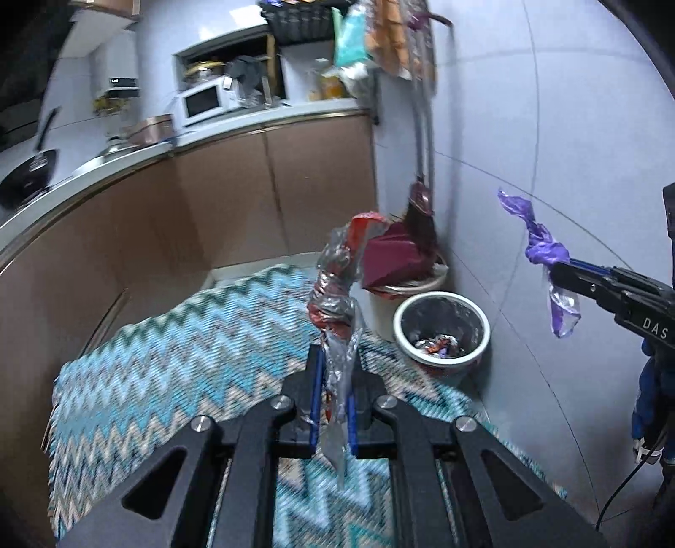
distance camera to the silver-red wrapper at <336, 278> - 12 cm
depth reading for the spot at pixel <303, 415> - 7 cm
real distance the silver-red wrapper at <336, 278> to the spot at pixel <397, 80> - 93 cm
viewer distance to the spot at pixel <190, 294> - 104 cm
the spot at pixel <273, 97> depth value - 115 cm
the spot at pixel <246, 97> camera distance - 114 cm
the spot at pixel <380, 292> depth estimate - 74 cm
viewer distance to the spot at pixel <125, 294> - 61 cm
